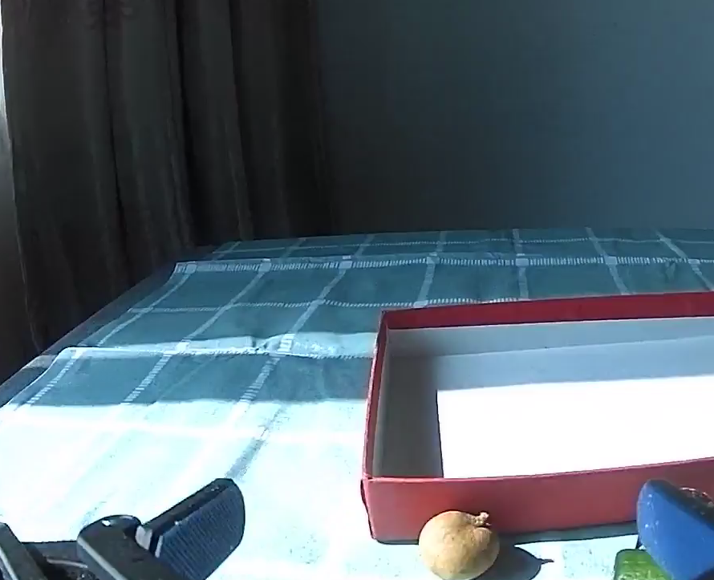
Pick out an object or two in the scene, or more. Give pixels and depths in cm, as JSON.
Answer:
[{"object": "small tan fruit", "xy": [460, 545], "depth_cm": 20.6}, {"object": "red box", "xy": [538, 500], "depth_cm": 22.1}, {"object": "table", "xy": [266, 408], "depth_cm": 36.2}]

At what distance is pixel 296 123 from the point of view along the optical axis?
1.39m

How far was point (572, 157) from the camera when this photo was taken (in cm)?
120.9

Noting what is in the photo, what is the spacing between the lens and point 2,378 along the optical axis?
0.76m

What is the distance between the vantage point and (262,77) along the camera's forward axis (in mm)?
1253

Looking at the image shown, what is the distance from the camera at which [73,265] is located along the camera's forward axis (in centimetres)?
92.9

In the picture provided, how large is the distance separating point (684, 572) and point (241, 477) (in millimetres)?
239

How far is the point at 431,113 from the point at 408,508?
3.961ft

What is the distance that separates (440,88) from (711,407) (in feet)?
3.69

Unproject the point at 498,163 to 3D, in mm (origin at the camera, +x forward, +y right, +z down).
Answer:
(1291, 309, -287)

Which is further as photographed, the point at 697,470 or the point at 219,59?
the point at 219,59

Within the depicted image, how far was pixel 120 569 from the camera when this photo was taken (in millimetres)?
80

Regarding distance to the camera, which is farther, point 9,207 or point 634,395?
point 9,207

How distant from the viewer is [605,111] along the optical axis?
3.758 ft

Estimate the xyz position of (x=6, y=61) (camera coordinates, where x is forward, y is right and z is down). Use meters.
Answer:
(0.700, -0.506, -0.328)

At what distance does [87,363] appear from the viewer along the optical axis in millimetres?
455

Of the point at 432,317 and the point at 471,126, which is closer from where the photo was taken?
the point at 432,317

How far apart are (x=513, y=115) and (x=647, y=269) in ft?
2.57
